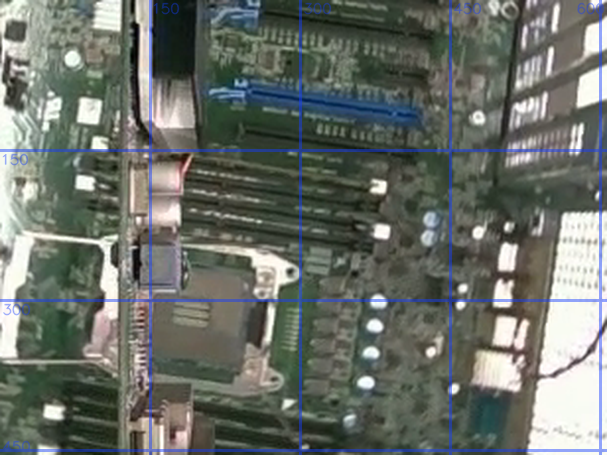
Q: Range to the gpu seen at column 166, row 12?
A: 13.1 cm
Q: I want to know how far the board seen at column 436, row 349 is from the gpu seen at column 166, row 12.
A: 30.7 cm
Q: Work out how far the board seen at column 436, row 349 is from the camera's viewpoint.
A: 40.7 cm
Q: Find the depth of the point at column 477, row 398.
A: 40.8 cm
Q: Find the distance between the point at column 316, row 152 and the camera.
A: 40.1 cm
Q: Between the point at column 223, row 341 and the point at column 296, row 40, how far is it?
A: 15.9 cm
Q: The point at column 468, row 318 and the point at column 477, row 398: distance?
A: 4.1 cm
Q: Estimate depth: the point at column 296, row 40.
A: 40.0 cm
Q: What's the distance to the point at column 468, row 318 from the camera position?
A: 41.0 cm
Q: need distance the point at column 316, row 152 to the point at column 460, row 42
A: 9.4 cm
